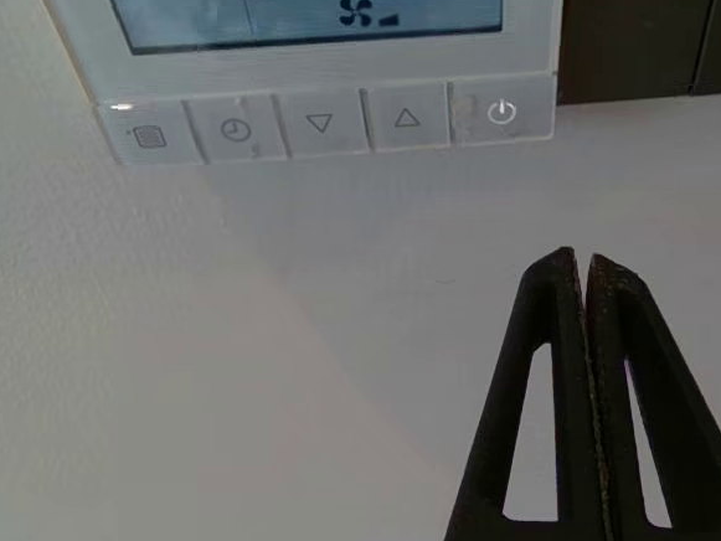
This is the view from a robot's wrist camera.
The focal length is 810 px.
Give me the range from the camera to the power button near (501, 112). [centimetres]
Its depth is about 14.9cm.

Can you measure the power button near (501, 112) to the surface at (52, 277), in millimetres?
Around 118mm, point to point.

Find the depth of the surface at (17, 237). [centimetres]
Maybe 19.8cm.

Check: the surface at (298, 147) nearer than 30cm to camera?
Yep

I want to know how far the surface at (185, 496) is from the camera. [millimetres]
Its depth is about 277mm.

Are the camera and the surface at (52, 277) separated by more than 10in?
Nope

